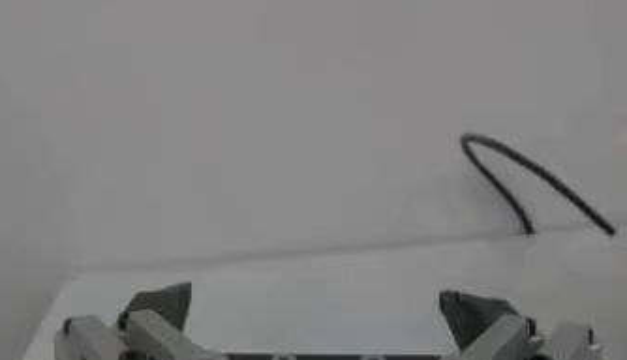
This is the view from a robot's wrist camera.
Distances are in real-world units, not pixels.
**Question:** How far is the spot at pixel (445, 340) located from the spot at pixel (404, 199)?
**Answer:** It's about 6.2 inches.

**Question:** What's the depth to the spot at pixel (348, 10)?
**Answer:** Estimated at 20.8 inches.

**Question:** Compute the depth of the spot at pixel (445, 340) in camera coordinates.
**Answer:** About 18.9 inches.

**Question:** How far from the spot at pixel (111, 107) is the spot at pixel (348, 10)?
**Answer:** Roughly 8.8 inches.

